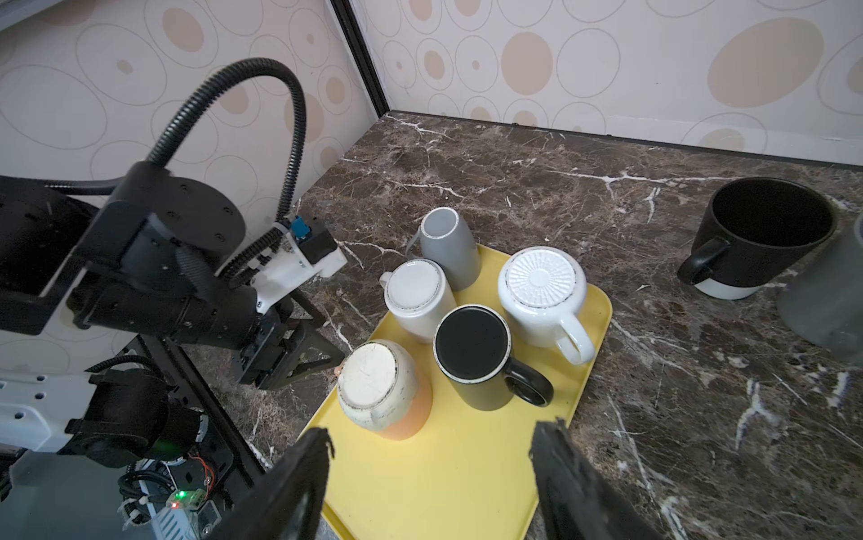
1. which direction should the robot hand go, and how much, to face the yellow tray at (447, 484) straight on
Right: 21 mm / down: 255 mm.
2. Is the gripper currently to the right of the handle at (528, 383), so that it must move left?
No.
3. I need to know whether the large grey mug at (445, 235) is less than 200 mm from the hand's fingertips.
No.
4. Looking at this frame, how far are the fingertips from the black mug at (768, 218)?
439 mm.
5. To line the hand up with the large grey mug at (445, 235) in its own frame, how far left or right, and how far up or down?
Right: 22 mm / down: 52 mm.
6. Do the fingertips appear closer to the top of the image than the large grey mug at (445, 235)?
No.
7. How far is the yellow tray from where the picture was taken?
325 mm.
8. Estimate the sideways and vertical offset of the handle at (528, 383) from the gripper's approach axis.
Right: 95 mm / down: 133 mm.
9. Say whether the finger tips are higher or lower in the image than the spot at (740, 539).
Higher.
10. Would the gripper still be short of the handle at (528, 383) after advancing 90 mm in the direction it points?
Yes.
